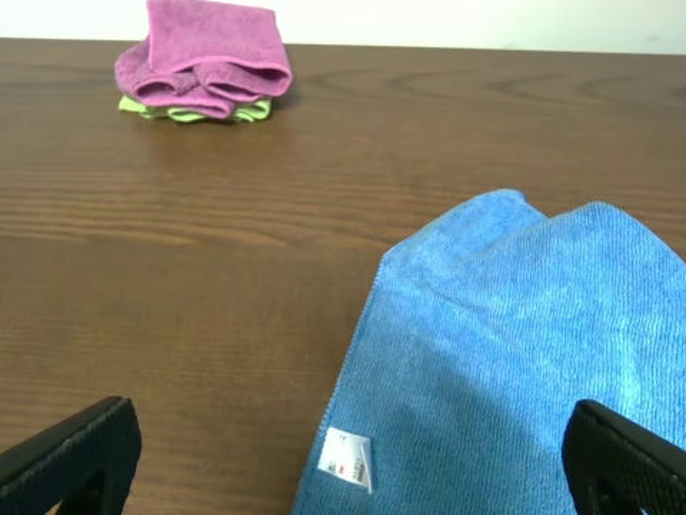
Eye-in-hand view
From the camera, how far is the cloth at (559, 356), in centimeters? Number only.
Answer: 24.6
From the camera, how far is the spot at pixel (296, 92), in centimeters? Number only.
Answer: 47.6
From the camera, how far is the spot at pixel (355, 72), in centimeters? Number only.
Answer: 51.1
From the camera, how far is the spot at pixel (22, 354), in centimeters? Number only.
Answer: 25.6
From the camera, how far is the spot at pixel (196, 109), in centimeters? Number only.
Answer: 41.2
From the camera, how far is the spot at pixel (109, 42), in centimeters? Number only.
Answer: 55.9
